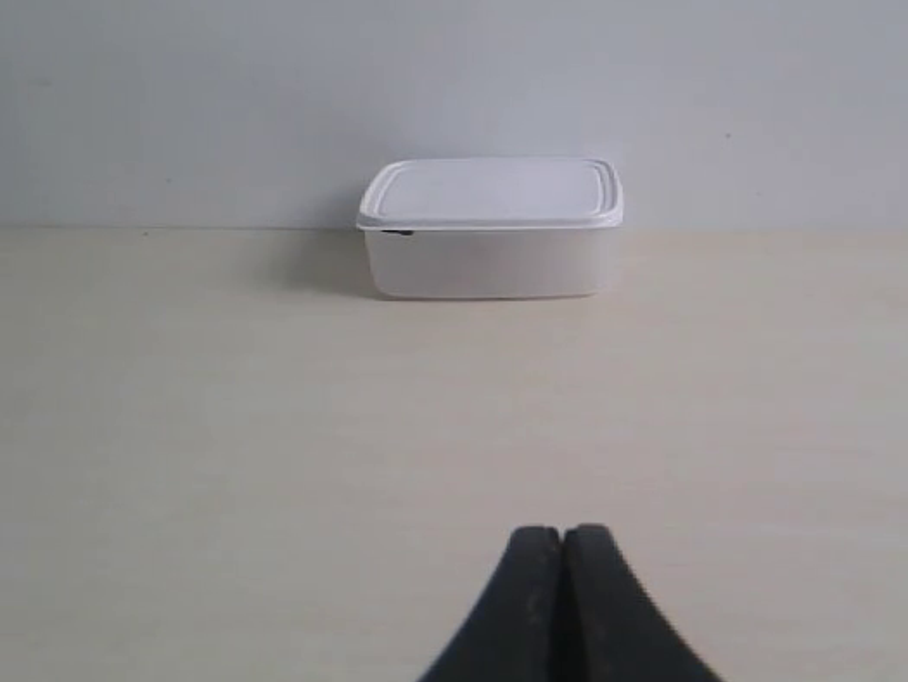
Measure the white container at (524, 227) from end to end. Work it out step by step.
Actual span: about 17.0 cm
Endpoints: (362, 228), (616, 228)
Span in the image = 616 - 362 = 254 px
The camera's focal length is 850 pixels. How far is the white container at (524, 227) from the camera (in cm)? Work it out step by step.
Depth = focal length * actual span / span in the image = 850 * 17.0 / 254 = 56.9 cm
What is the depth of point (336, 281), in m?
0.62
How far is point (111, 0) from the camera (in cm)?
61.3
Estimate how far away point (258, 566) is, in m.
0.38
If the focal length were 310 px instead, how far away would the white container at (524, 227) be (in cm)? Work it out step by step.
Depth = focal length * actual span / span in the image = 310 * 17.0 / 254 = 20.7 cm
